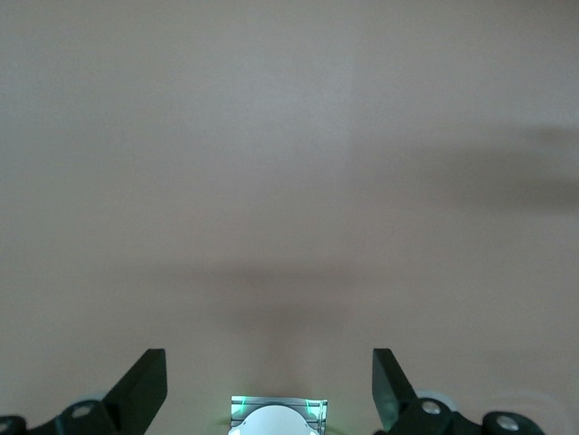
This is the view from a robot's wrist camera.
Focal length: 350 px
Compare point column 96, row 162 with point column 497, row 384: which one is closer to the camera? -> Point column 96, row 162.
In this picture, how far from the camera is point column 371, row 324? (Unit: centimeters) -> Roughly 68.7 cm.
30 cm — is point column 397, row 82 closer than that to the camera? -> Nope.
